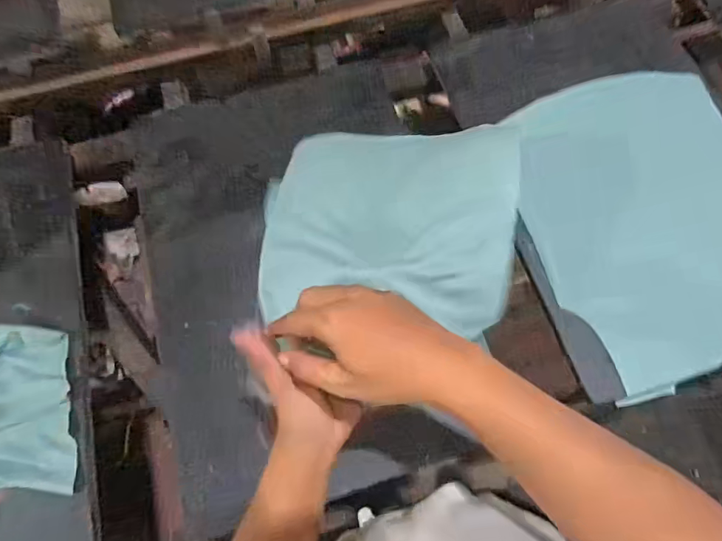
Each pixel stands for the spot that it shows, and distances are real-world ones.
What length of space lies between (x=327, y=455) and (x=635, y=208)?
0.64m

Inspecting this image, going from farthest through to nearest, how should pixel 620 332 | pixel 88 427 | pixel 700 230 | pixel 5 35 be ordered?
1. pixel 5 35
2. pixel 620 332
3. pixel 700 230
4. pixel 88 427

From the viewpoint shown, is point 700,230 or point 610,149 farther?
point 610,149

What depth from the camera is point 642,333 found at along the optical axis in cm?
72.9

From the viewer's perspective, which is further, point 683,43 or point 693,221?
point 683,43

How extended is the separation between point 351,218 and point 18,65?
27.58 inches

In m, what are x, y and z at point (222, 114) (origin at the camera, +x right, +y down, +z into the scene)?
(-0.210, -0.240, 0.719)

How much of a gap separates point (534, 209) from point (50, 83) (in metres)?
0.84

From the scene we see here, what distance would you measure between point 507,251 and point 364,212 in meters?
0.17

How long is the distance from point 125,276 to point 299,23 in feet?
2.03

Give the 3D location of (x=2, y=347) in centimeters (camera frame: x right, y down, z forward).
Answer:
(-45.7, 9.7, 63.4)

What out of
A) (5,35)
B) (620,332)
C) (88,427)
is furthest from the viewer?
(5,35)

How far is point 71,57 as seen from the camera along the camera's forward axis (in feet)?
2.76

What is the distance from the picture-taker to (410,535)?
0.37 meters

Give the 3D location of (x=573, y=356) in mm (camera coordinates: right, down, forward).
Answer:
(270, 109, 580)

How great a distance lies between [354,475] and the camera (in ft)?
1.71

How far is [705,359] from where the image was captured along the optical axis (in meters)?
0.67

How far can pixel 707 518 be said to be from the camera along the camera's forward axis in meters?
0.31

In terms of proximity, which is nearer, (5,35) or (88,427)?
(88,427)

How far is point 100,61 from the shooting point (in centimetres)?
83.7

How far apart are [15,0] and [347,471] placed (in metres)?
0.96

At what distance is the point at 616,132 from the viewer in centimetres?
74.9

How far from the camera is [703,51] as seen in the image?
0.76 metres
